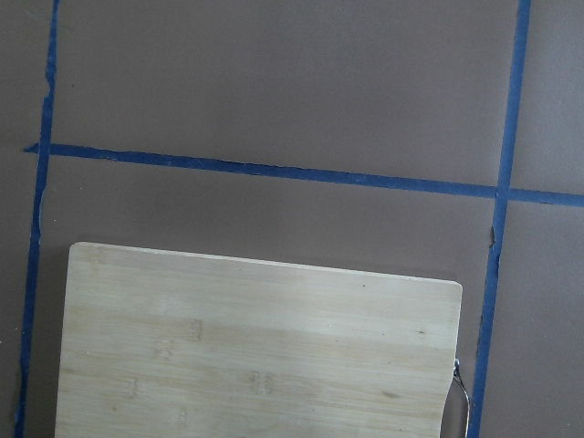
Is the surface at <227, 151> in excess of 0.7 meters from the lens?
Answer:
No
